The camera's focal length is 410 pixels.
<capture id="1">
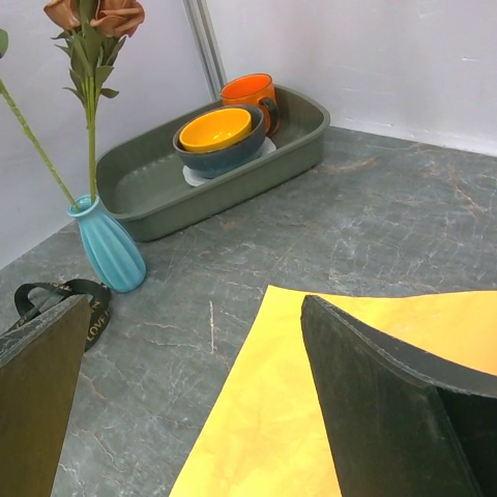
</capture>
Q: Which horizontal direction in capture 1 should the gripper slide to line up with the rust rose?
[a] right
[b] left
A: b
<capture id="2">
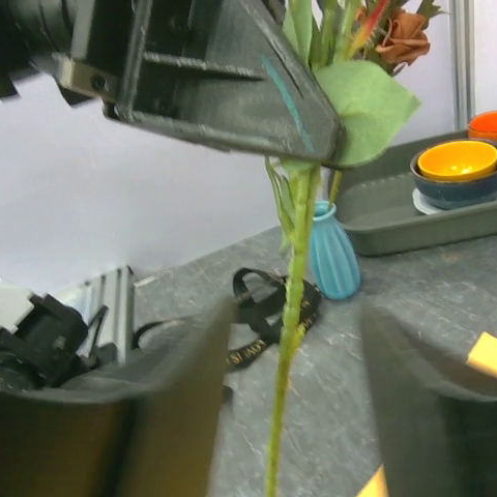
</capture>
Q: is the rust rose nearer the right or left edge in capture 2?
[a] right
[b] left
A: a
